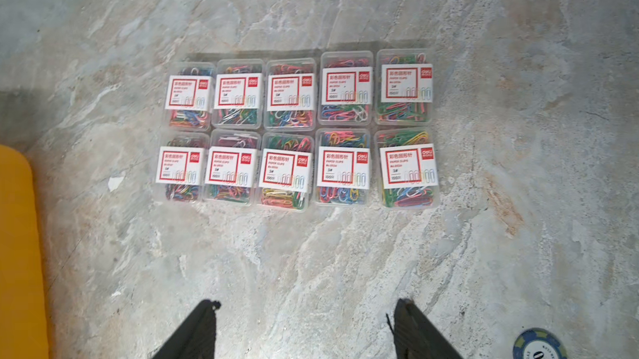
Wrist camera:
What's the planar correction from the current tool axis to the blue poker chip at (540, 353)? 20.2 centimeters to the right / 15.6 centimeters down
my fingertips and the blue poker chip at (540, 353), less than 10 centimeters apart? no
